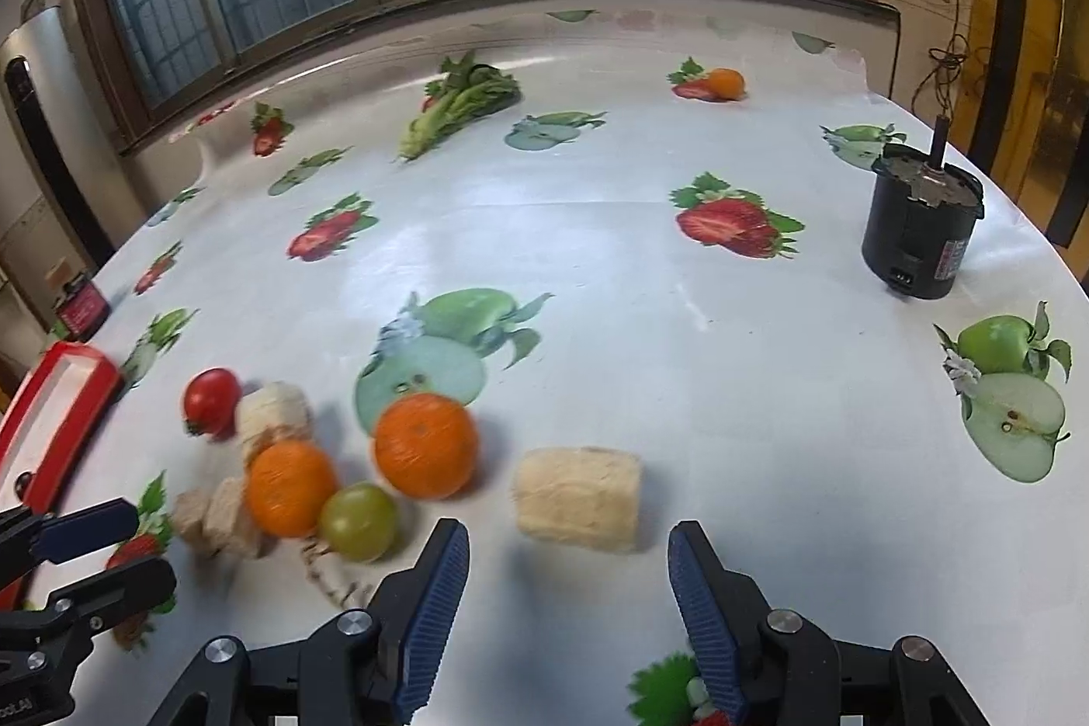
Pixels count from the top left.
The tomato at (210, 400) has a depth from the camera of 0.176 meters.
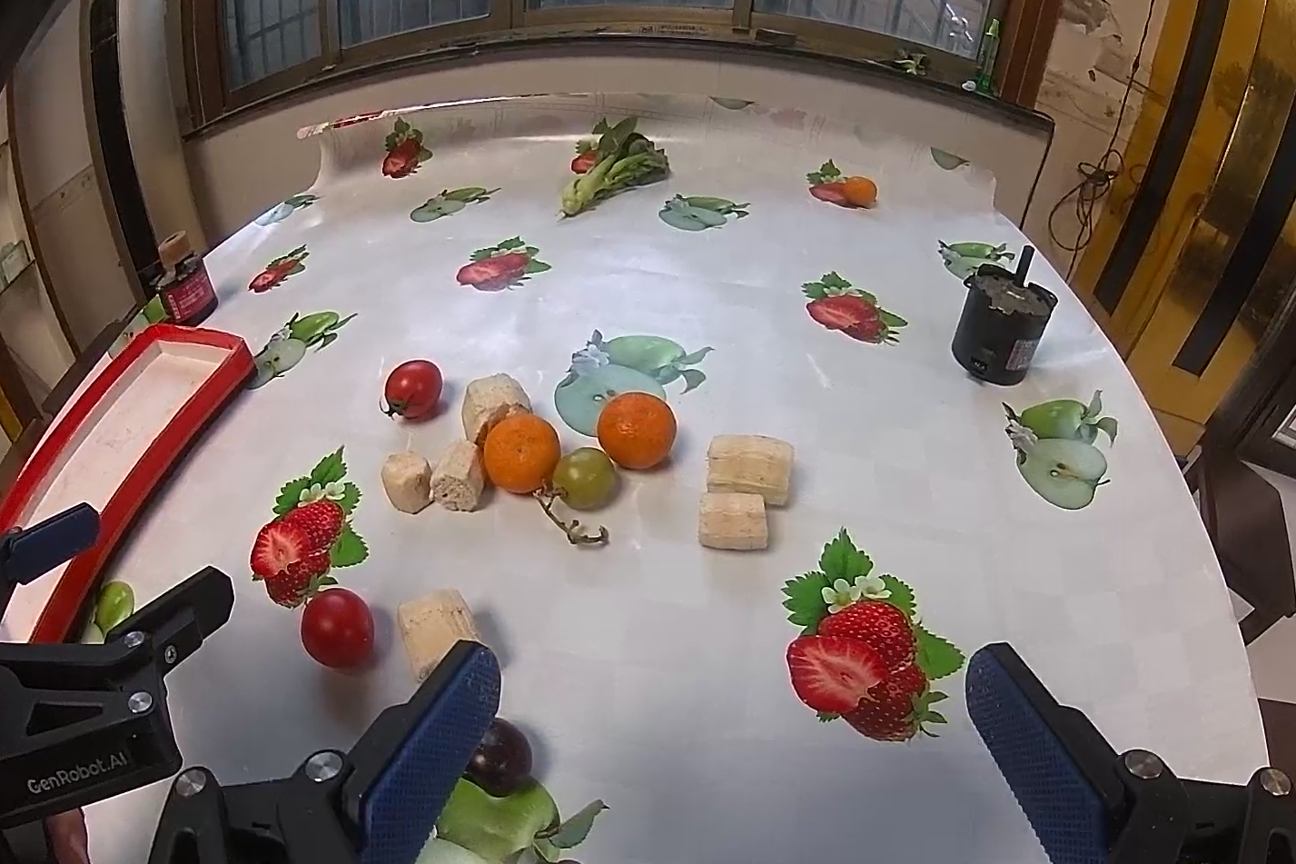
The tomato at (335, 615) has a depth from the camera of 0.167 meters.
